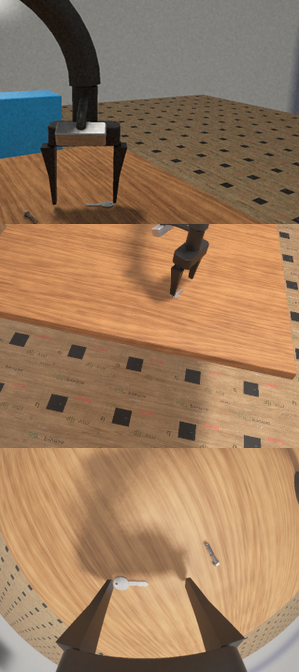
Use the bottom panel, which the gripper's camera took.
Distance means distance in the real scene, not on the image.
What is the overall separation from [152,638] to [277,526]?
0.339 m

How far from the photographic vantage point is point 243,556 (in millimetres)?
166

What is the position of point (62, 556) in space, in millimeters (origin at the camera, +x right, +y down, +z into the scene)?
(-131, -6, 161)

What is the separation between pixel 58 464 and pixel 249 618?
19.39 inches

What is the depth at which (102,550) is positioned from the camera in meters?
0.160

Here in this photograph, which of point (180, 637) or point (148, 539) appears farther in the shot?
point (180, 637)

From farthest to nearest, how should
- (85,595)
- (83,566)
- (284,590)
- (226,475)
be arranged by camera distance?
(284,590) → (85,595) → (83,566) → (226,475)

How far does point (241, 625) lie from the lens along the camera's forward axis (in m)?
0.245

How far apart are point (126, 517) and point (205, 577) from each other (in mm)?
142

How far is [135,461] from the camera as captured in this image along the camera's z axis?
117 mm

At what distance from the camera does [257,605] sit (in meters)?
0.218

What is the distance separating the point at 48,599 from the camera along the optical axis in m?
0.197

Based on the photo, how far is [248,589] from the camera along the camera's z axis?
7.66 inches

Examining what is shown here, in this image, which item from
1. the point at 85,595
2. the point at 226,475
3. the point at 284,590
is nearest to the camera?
the point at 226,475

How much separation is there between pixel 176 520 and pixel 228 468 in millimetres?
108

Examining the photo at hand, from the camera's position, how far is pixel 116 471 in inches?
4.76

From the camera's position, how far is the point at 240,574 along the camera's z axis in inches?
7.07

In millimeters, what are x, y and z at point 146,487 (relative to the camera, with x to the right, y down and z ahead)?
(-3, -83, 131)

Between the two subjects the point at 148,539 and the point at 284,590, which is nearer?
the point at 148,539

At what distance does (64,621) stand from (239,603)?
1.261 ft

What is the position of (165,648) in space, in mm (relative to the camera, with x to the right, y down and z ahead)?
(39, 219, 261)

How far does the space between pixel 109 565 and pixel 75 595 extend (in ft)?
0.310
